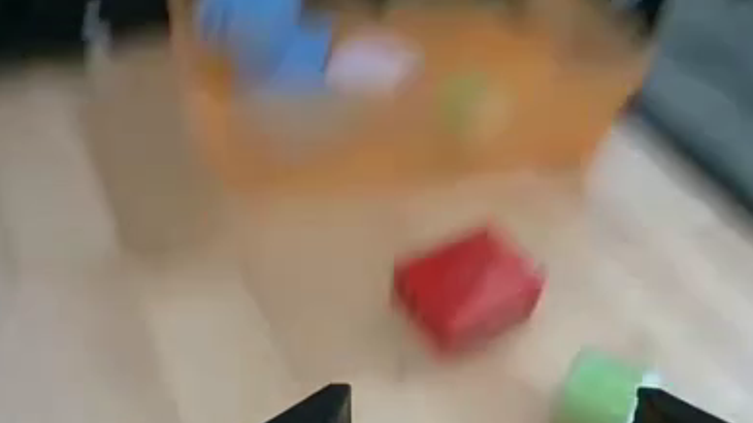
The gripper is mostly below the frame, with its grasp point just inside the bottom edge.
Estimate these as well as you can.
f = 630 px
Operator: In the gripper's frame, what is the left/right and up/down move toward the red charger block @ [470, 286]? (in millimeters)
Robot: Right 7 millimeters, then down 35 millimeters.
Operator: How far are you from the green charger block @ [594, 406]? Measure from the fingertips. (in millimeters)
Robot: 156 millimeters.
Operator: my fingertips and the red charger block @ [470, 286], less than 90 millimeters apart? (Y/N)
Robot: N.
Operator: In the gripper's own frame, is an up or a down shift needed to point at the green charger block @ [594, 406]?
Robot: Down.
